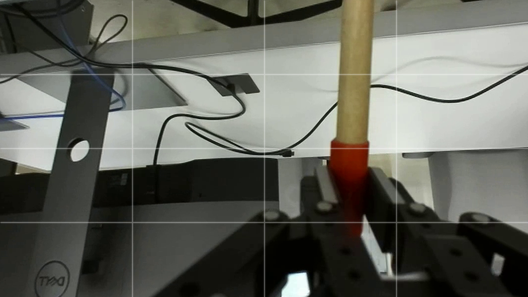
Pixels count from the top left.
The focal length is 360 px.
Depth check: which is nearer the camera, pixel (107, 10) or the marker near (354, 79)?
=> The marker near (354, 79)
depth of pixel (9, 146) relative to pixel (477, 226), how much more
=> Around 36.2 in
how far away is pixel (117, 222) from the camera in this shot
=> Around 24.2 in
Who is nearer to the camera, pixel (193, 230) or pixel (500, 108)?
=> Pixel (193, 230)
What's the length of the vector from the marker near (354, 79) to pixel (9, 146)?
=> Around 45.1 in
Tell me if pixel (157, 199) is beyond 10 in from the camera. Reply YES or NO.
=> YES
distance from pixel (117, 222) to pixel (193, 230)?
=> Around 5.4 in
